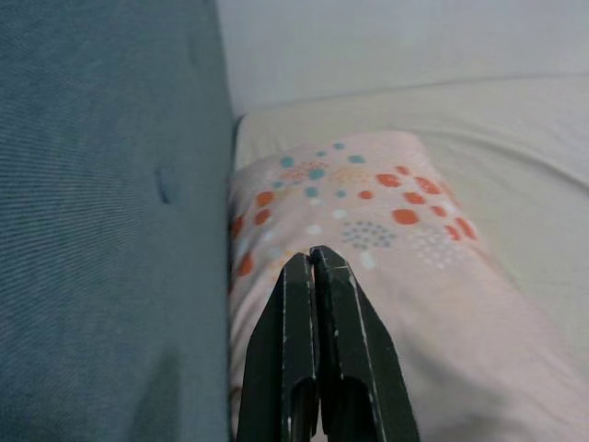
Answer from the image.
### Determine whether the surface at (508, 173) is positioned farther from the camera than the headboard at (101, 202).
Yes

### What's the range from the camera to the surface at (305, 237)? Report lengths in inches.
About 17.3 in

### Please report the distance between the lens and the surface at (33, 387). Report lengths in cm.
About 10.9 cm

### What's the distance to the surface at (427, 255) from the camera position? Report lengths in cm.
About 41.1 cm

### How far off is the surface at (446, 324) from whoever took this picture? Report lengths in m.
About 0.352 m

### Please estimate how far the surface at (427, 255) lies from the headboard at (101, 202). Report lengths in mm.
About 344 mm

